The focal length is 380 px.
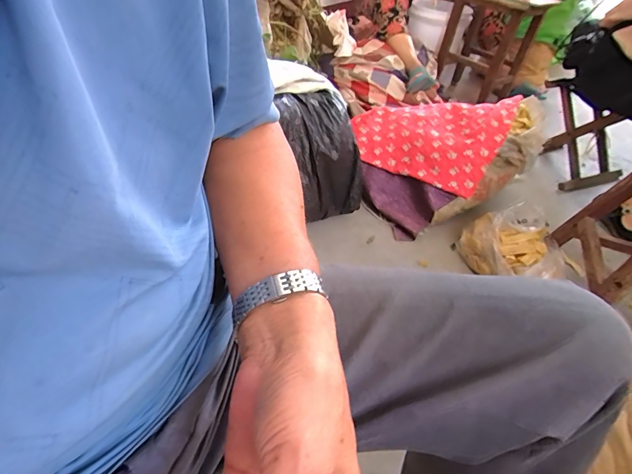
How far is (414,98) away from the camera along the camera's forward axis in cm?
157.6

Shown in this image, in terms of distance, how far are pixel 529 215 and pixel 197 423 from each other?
3.721ft

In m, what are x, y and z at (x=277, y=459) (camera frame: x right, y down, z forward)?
(-0.017, 0.097, 0.166)

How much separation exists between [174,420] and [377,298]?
0.186 meters

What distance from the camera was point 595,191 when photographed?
146.8cm

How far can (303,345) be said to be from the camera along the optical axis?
0.209 meters

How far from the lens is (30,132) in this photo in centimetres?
14.1

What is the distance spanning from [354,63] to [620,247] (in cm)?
107.7

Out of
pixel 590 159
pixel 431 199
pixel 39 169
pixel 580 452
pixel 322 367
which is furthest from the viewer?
pixel 590 159

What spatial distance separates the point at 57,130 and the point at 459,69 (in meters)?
2.411

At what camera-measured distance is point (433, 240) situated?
113.0 centimetres

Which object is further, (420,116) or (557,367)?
(420,116)

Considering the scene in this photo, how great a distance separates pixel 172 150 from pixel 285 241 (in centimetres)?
9.2

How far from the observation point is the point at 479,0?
1730 mm

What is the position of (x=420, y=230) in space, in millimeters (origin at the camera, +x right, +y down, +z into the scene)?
(297, -19, 1115)

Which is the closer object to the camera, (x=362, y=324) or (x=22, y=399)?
(x=22, y=399)

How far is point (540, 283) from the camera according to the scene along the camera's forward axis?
348 millimetres

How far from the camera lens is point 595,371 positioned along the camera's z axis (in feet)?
1.011

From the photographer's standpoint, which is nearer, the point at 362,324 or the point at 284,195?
the point at 284,195

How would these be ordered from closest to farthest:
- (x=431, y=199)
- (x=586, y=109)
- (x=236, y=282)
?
(x=236, y=282) → (x=431, y=199) → (x=586, y=109)

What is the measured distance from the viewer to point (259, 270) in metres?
0.255

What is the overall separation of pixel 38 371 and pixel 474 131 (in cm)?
114.8

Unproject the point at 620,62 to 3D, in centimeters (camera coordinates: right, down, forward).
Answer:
(83.1, -47.9, 110.1)
